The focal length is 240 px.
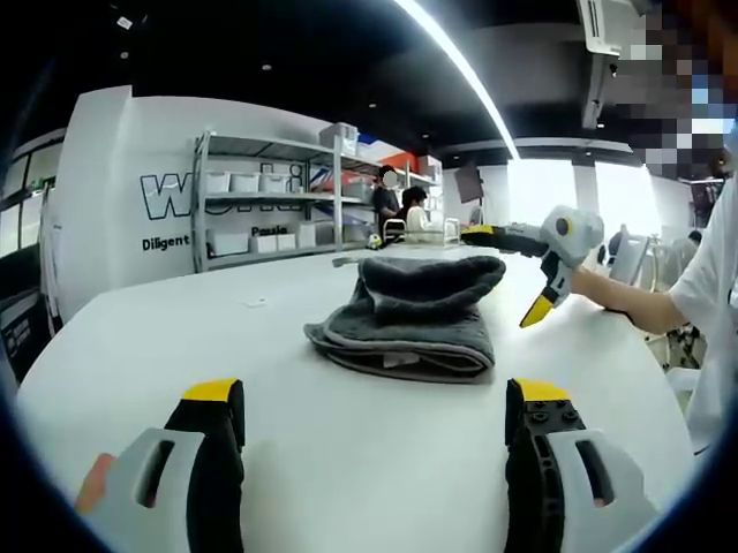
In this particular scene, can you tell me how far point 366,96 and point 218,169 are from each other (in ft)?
7.421

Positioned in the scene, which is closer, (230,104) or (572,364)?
(572,364)

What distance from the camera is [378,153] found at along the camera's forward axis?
4.189 m

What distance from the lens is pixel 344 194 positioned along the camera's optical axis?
10.742 ft

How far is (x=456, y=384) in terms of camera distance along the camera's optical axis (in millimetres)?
184

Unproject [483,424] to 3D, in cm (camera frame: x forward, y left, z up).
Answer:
(13.2, -7.6, -10.2)

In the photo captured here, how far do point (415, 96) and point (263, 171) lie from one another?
8.075 ft

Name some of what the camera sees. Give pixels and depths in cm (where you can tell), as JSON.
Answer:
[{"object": "grey folded towel", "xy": [409, 317], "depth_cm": 25.5}, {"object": "shelf rack", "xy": [271, 202]}, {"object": "white table", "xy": [173, 334], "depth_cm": 25.4}, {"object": "white sleeve", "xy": [715, 288]}]

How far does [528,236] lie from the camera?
0.980 feet

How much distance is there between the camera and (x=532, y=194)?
15.045 feet

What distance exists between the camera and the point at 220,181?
1.767 metres

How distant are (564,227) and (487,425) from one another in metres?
0.260

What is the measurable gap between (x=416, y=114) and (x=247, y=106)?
9.028ft

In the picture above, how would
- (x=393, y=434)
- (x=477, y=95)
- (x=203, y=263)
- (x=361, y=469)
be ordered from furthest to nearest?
(x=477, y=95)
(x=203, y=263)
(x=393, y=434)
(x=361, y=469)

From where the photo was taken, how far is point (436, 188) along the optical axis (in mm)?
5233

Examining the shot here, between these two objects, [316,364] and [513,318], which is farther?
[513,318]

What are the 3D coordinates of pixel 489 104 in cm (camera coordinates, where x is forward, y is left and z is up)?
(245.0, -159.8, 236.4)

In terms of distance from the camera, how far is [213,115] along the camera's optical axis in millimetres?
1856
